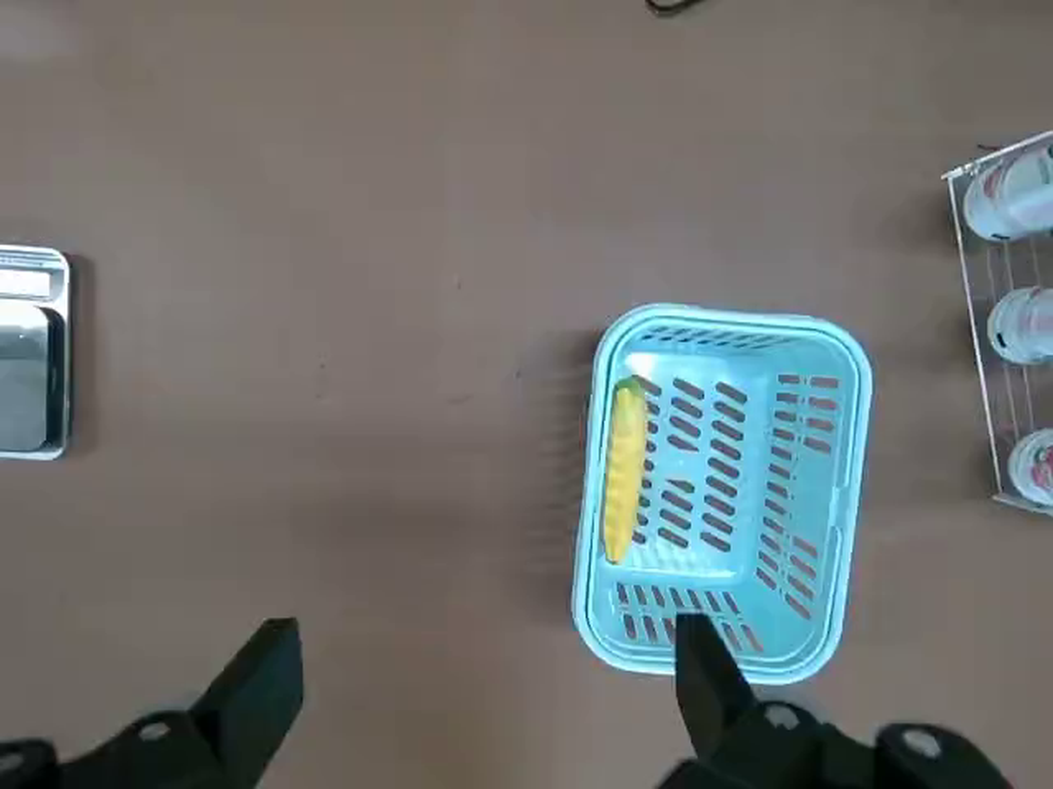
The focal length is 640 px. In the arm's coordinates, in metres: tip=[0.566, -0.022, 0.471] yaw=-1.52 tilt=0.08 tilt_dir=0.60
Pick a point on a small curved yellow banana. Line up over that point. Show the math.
Small curved yellow banana: at (627, 442)
Where the gripper would land: (542, 430)
Offset right in the image: about 0.077 m
Offset up in the image: about -0.007 m
Image right, in the arm's axes = (cos(yaw), sin(yaw)) = (cos(-1.52), sin(-1.52)) = (0.051, -0.999)
Image up, in the arm's axes = (-sin(yaw), cos(yaw)) = (0.999, 0.051)
Move = offset right * image right + offset up * image up = 0.077 * (0.051, -0.999) + (-0.007) * (0.999, 0.051) = (-0.003, -0.077) m
Goal = tip + move = (0.566, -0.022) + (-0.003, -0.077) = (0.563, -0.099) m
Length of the move = sqrt((-0.003)^2 + (-0.077)^2) = 0.077 m
Already lined up (within 0.02 m)? 0.077 >= 0.02, so no
